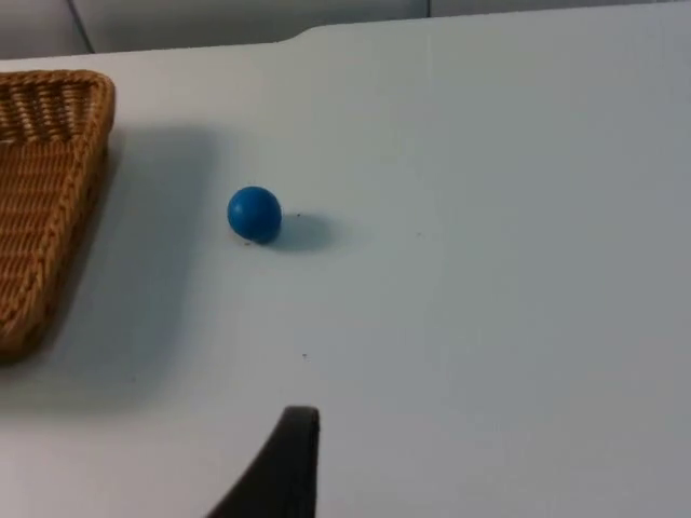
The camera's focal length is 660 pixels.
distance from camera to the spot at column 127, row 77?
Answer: 0.700 m
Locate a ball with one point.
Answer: column 255, row 213
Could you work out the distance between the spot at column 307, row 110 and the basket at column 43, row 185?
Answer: 0.249 m
